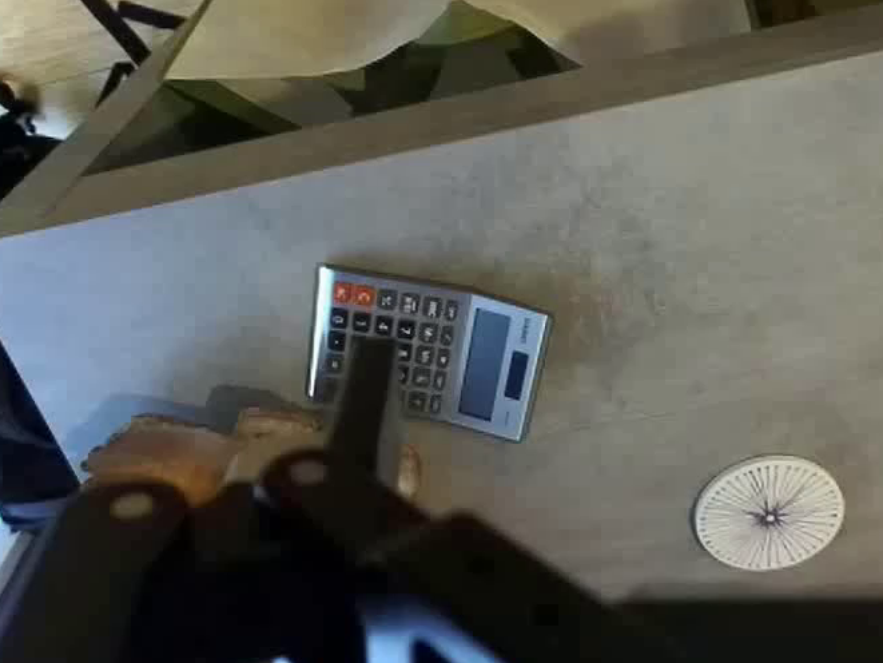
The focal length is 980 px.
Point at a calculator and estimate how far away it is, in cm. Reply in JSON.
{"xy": [464, 333], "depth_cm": 61.1}
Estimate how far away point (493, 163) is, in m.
0.568
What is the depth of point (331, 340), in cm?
61.8
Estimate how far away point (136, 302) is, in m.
0.619
